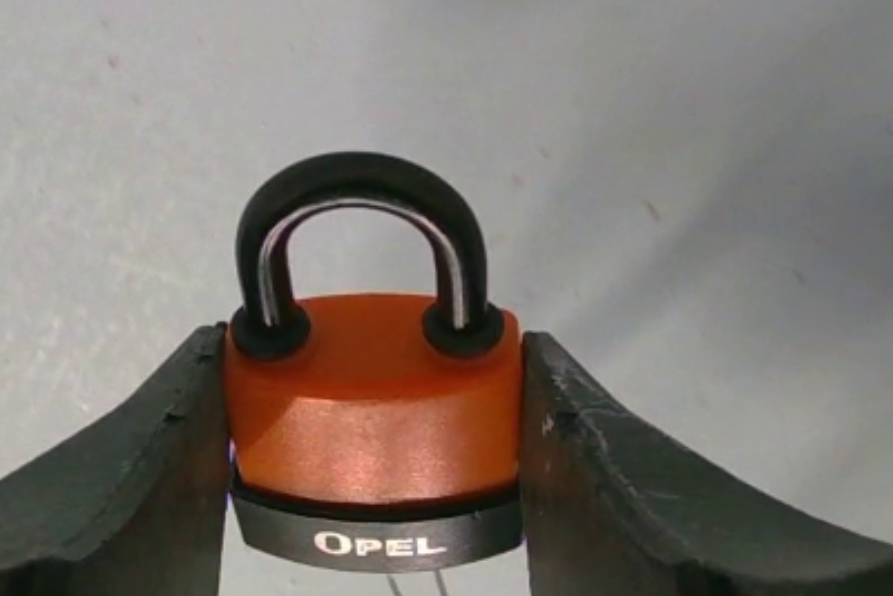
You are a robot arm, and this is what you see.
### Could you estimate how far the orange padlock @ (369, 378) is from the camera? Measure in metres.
Around 0.131 m.

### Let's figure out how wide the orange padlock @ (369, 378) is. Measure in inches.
Around 1.6 in.

